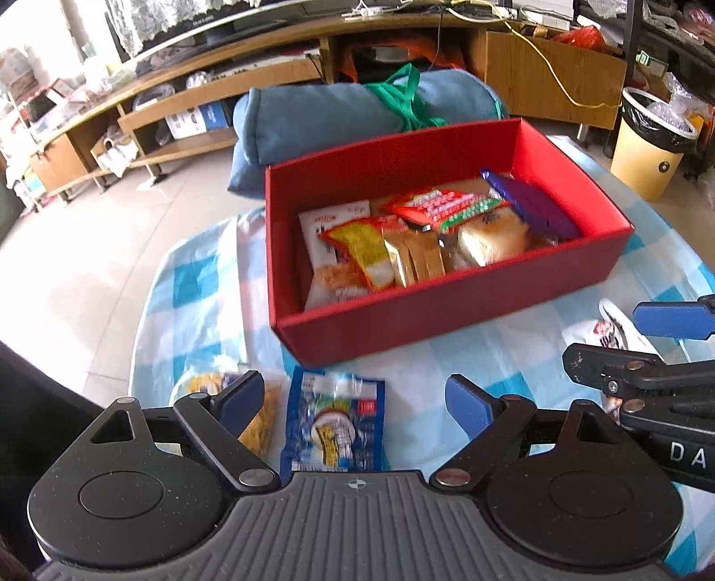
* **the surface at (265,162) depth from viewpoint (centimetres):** 33
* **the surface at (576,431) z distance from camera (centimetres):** 7
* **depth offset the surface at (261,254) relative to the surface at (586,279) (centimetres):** 9
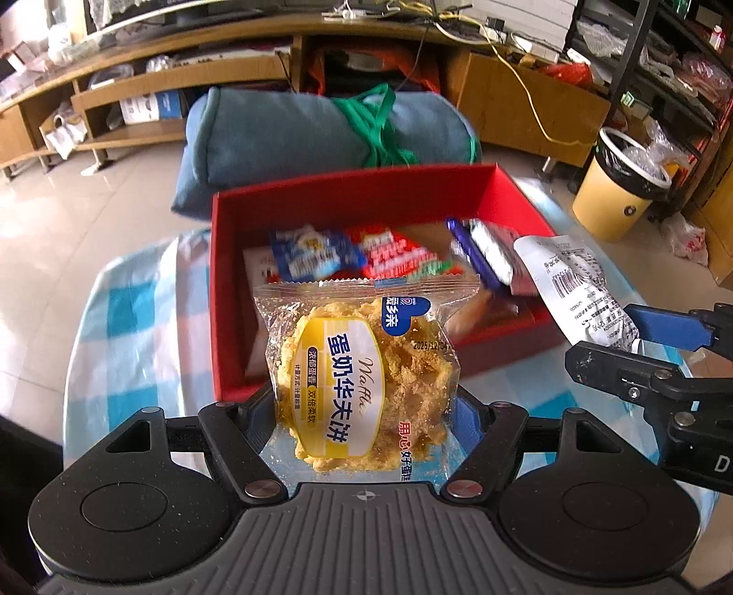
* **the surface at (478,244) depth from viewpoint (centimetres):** 29
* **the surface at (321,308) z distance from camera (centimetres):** 13
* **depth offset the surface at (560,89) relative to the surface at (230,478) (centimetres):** 56
